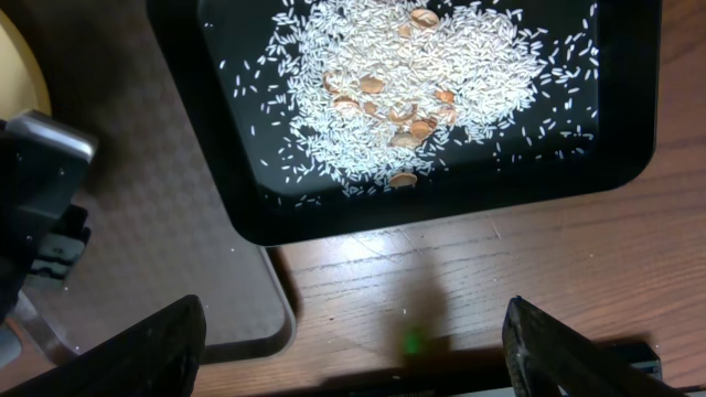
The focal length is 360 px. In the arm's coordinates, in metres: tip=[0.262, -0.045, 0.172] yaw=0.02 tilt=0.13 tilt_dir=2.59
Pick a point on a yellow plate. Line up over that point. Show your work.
Yellow plate: at (23, 93)
Spot straight below the gripper: (377, 157)
Gap right in the picture ≈ -0.275 m
Gap up in the picture ≈ 0.045 m
Picture right, in the arm's axes = (cos(yaw), sin(yaw)) = (cos(0.02), sin(0.02)) = (1.000, 0.020)
Picture up, in the arm's axes = (-sin(yaw), cos(yaw)) = (-0.020, 1.000)
Move = gap right × picture right + gap up × picture up = -0.275 × (1.000, 0.020) + 0.045 × (-0.020, 1.000) = (-0.276, 0.040) m
New position = tip + move = (0.262, -0.045) + (-0.276, 0.040) = (-0.014, -0.005) m
Length of the move = √((-0.276)² + 0.040²) = 0.279 m
Lined up to begin with (within 0.02 m)? 0.279 ≥ 0.02, so no
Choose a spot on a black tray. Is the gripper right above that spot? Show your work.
Black tray: at (202, 38)
Spot straight below the gripper: (377, 157)
Gap right in the picture ≈ -0.124 m
Gap up in the picture ≈ 0.083 m
Picture right, in the arm's axes = (cos(yaw), sin(yaw)) = (cos(0.02), sin(0.02)) = (1.000, 0.020)
Picture up, in the arm's axes = (-sin(yaw), cos(yaw)) = (-0.020, 1.000)
Move = gap right × picture right + gap up × picture up = -0.124 × (1.000, 0.020) + 0.083 × (-0.020, 1.000) = (-0.126, 0.081) m
New position = tip + move = (0.262, -0.045) + (-0.126, 0.081) = (0.136, 0.036) m
Length of the move = √((-0.126)² + 0.081²) = 0.150 m
Lined up (within 0.02 m)? 0.150 ≥ 0.02, so no
